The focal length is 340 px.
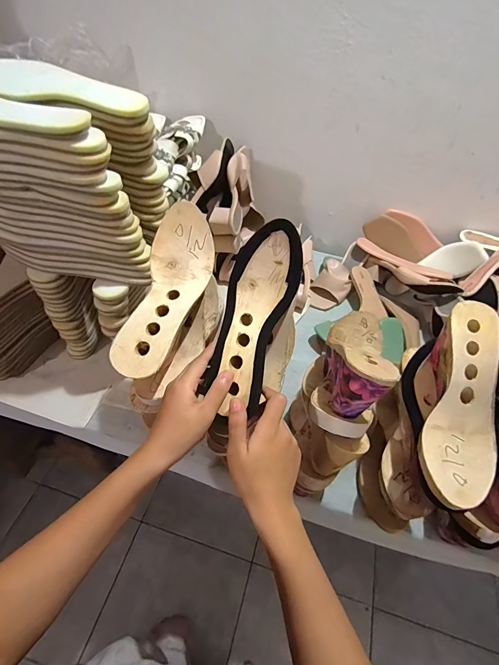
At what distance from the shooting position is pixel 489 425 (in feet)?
1.377

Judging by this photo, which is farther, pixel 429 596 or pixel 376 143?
pixel 429 596

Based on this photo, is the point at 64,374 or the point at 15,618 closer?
the point at 15,618

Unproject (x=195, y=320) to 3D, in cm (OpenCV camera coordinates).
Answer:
(-7.6, -1.6, 47.6)

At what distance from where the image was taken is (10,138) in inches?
15.21

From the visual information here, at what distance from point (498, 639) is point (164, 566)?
1.016m

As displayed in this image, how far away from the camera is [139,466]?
32.5 centimetres

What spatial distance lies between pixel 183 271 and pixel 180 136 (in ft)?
1.519

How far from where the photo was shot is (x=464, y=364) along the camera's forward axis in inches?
16.58

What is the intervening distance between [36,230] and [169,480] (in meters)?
0.987

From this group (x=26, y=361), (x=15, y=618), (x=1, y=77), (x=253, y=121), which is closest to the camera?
(x=15, y=618)

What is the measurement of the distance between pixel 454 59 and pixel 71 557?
3.087ft

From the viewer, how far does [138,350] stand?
0.370 m

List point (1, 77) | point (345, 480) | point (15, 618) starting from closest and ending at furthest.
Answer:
point (15, 618), point (1, 77), point (345, 480)

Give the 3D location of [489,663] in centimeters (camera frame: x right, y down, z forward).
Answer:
(68.3, 94.1, 97.0)

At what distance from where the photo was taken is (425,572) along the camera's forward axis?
1162mm

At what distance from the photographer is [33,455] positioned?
1.217 m

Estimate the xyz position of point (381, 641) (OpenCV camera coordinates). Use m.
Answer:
(0.388, 0.905, 1.002)

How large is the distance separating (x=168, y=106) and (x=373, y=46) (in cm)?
47.1

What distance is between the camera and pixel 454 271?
0.836 metres

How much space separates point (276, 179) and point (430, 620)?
4.672ft

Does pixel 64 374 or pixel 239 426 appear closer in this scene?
pixel 239 426

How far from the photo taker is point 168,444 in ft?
1.084
